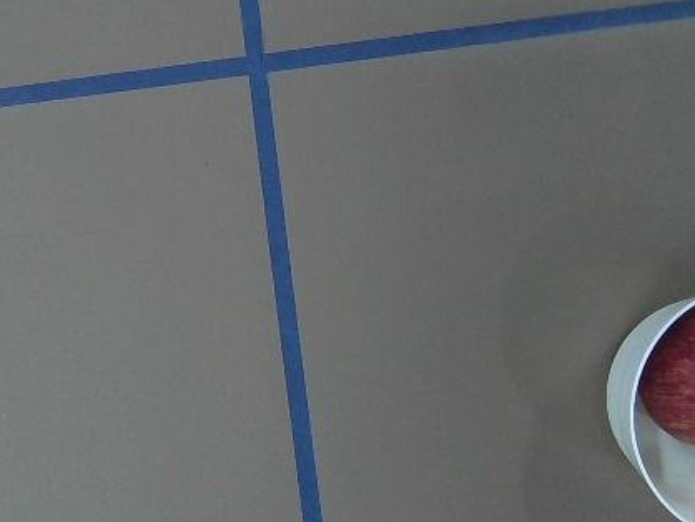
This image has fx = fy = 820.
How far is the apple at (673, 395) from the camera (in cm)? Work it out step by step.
Physical size ≈ 5.4 cm
Endpoints: (673, 325), (673, 434)
Size in pixels = 434 - 325 = 109 px
Distance = focal length · physical size / size in pixels = 820 · 5.4 / 109 = 40.6 cm
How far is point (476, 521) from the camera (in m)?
0.411
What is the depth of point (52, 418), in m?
0.417
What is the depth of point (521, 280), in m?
0.409
